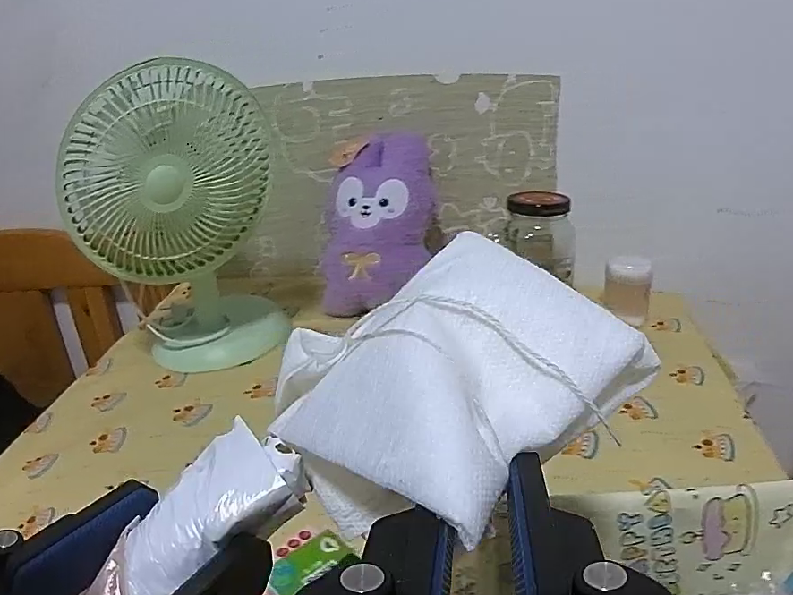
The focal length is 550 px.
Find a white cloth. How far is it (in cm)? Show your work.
Location: (484, 363)
Endpoints: (320, 498), (554, 278)
Span in pixels = sqrt((554 - 320)**2 + (498 - 278)**2) = 321 px
True span ~ 8.0 cm
Distance from the camera = focal length * true span / span in pixels = 550 * 8.0 / 321 = 13.7 cm
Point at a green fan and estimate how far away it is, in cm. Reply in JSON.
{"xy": [161, 185], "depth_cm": 41.0}
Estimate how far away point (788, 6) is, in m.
0.56
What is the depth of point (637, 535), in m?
0.24
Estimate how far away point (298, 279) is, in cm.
74.4
